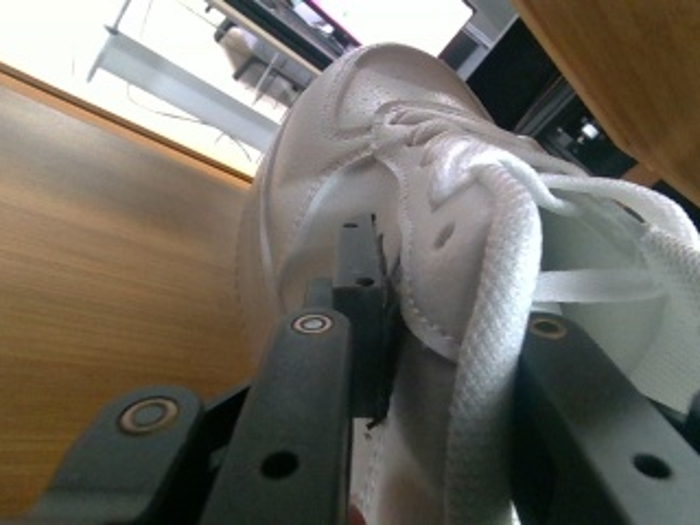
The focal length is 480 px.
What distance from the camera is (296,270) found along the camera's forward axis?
0.137 metres

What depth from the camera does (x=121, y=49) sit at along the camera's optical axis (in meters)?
1.585

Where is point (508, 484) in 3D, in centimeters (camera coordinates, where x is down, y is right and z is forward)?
(3.4, 2.4, 7.1)

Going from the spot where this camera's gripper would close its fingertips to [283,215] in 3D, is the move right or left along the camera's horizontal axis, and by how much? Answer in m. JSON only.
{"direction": "left", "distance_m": 0.031}

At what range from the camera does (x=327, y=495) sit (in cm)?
4.8

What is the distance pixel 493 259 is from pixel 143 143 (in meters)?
0.221

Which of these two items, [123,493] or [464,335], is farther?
[464,335]

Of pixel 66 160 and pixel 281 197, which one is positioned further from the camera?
pixel 66 160

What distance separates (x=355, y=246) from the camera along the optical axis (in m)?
0.099

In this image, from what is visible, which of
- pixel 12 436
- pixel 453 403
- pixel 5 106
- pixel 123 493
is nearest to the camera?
pixel 123 493

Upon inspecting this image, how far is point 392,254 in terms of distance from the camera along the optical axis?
0.097 metres

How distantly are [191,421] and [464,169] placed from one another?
75 mm

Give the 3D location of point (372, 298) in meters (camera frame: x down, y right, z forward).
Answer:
(0.006, 0.004, 0.083)

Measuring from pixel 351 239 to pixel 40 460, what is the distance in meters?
0.091

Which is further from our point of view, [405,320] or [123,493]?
[405,320]

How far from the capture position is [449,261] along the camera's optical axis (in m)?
0.084

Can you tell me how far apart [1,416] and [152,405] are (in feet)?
0.271

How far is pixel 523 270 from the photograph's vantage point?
7.6 cm

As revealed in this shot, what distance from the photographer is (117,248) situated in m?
0.182

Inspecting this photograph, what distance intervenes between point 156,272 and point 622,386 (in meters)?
0.169

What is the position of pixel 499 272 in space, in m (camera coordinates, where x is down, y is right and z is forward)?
(0.002, 0.024, 0.075)

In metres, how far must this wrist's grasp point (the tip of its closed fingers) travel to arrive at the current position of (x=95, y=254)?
0.119

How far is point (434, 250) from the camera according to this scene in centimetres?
8.9

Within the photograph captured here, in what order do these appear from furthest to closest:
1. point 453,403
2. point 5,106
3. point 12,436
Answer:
point 5,106, point 12,436, point 453,403

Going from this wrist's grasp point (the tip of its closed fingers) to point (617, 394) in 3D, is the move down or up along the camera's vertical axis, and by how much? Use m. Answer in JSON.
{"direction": "down", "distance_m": 0.021}

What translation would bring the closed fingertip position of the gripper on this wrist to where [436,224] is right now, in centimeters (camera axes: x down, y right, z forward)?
(-0.3, 0.8, -1.2)

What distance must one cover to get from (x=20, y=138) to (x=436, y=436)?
196 mm
